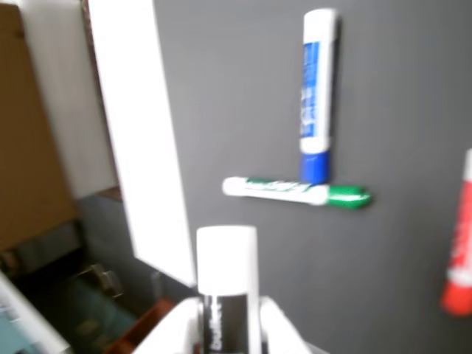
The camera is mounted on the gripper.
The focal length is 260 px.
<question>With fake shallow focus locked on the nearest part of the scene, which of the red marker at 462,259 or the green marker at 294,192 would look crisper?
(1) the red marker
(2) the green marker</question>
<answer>1</answer>
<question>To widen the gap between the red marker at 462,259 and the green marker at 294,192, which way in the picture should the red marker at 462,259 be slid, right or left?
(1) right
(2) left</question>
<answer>1</answer>
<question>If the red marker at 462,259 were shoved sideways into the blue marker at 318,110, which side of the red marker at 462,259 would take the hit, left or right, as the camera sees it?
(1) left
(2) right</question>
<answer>1</answer>
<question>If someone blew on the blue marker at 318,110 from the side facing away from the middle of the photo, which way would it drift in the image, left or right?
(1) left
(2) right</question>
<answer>1</answer>
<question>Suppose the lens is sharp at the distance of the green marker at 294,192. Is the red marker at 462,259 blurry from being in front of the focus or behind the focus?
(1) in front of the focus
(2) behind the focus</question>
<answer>1</answer>
